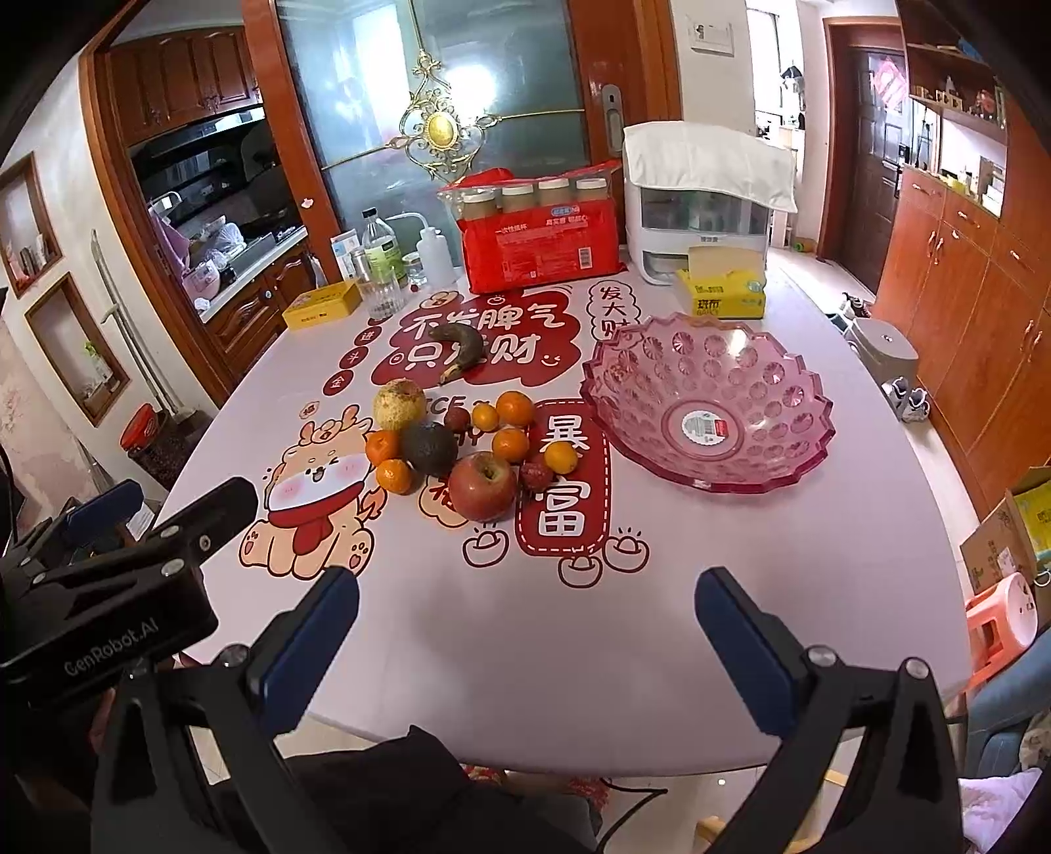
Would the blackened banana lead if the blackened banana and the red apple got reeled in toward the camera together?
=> no
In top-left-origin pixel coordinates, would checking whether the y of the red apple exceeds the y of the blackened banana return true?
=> yes
